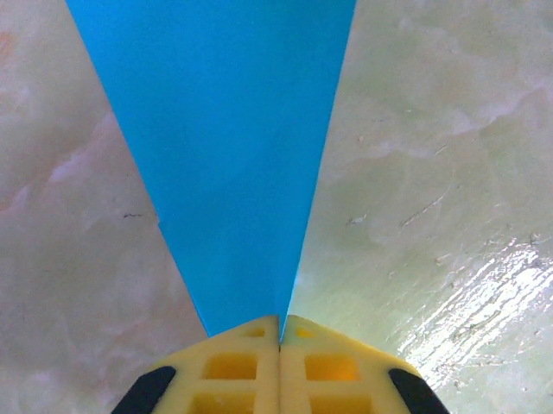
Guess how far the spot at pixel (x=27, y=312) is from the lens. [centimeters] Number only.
12.2

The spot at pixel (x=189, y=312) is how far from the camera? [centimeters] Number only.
11.4

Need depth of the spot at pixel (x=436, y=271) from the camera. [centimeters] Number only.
10.6

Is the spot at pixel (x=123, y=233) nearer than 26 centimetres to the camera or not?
yes

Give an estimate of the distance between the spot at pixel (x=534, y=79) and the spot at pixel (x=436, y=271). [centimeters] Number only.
6.8

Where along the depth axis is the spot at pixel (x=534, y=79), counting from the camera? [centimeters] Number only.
10.6

